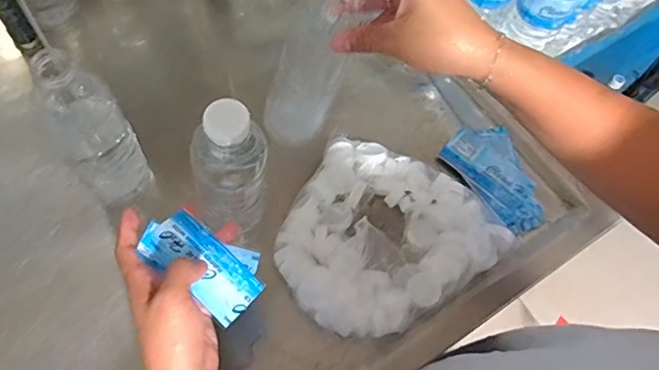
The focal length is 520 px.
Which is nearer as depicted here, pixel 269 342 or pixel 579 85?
pixel 579 85

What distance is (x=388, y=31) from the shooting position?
0.381 meters

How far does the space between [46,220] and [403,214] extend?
37.7 centimetres

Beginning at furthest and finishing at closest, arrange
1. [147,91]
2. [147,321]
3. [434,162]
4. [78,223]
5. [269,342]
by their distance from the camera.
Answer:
[147,91] > [434,162] > [78,223] > [269,342] > [147,321]

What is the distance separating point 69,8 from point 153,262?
1.253 feet

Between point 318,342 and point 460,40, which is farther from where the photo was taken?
point 318,342

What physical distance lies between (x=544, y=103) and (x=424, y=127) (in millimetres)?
229

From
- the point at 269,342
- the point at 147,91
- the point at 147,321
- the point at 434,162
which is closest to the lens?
the point at 147,321

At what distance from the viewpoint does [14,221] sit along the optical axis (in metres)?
0.522

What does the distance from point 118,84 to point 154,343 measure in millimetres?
472

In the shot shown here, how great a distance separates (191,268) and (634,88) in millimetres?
1415

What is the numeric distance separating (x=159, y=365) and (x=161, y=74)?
0.505 meters

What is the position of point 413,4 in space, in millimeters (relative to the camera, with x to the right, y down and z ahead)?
(59, -128, 370)

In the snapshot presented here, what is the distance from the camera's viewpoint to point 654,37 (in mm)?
1318

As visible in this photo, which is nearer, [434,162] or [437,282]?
[437,282]

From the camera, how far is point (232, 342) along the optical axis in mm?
479

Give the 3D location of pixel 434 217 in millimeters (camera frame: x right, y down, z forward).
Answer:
(104, 33, 528)

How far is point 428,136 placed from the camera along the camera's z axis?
0.602m

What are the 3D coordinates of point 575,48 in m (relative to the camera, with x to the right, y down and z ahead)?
(0.343, -0.192, 0.750)

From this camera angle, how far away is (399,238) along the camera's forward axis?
547 millimetres

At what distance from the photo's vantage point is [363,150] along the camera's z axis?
0.549 meters

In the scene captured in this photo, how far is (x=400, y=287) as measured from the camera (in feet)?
1.659

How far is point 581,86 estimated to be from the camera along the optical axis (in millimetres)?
379
